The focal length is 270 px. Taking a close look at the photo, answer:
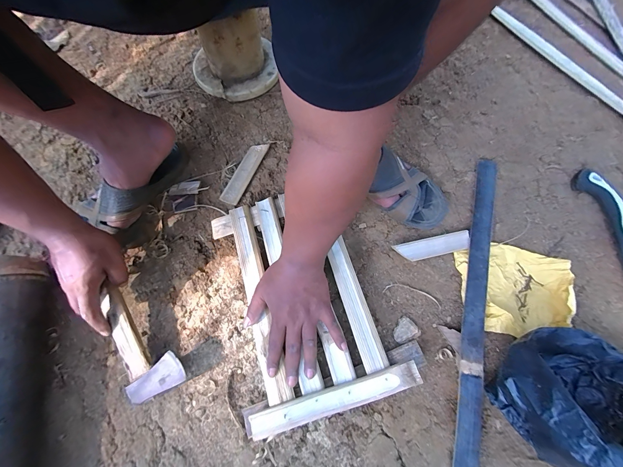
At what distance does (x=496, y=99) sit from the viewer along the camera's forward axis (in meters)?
0.60

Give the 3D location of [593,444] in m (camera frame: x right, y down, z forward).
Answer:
(0.283, 0.212, 0.273)

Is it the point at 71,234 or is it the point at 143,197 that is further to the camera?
the point at 143,197

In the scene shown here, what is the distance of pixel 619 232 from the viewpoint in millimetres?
459

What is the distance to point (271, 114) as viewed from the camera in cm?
60.0

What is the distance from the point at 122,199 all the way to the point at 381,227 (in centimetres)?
45.1

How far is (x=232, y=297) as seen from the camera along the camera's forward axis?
0.46 metres

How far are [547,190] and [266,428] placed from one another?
626 mm

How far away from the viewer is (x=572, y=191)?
1.665ft

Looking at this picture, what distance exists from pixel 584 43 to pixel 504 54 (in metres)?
0.19

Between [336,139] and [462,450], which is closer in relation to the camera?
[336,139]

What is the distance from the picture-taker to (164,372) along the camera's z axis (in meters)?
0.39

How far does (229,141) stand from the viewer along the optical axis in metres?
0.58

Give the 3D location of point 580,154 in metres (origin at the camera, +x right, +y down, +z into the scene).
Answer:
(0.535, -0.158, 0.541)

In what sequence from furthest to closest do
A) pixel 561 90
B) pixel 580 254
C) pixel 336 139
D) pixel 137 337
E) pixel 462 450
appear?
pixel 561 90 → pixel 580 254 → pixel 137 337 → pixel 462 450 → pixel 336 139

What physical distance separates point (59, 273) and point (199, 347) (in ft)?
0.72

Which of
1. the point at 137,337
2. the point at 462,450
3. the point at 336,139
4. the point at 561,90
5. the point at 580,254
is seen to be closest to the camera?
the point at 336,139

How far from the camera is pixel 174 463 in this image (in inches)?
14.79

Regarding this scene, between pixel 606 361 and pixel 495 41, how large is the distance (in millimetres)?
715

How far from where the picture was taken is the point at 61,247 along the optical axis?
36.8cm

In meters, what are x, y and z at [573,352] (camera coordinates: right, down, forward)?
(0.367, 0.167, 0.381)

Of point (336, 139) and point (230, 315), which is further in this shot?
point (230, 315)

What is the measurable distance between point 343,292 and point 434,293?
0.512 feet
